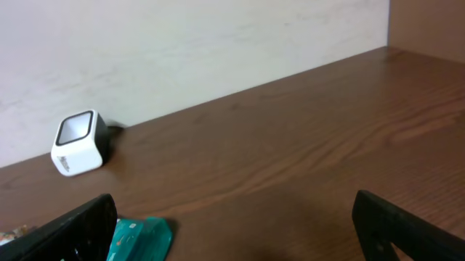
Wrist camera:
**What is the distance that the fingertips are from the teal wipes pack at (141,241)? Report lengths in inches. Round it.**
Something like 8 in.

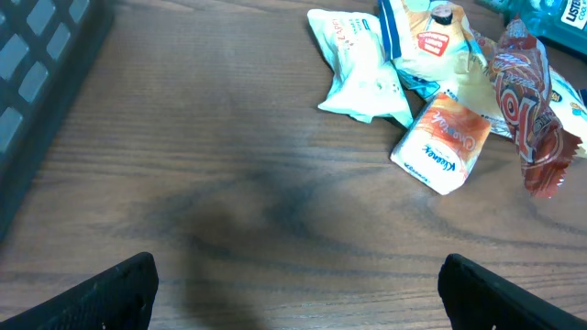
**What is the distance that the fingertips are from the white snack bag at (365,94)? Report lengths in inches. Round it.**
Something like 7 in.

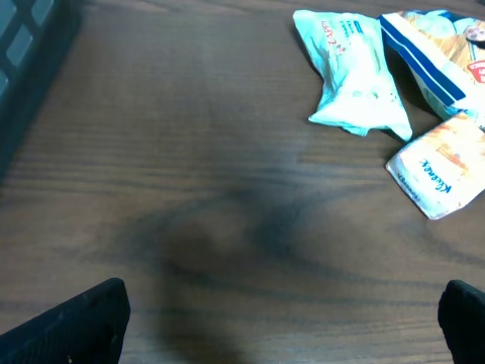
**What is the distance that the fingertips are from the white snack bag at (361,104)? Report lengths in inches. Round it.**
Something like 7 in.

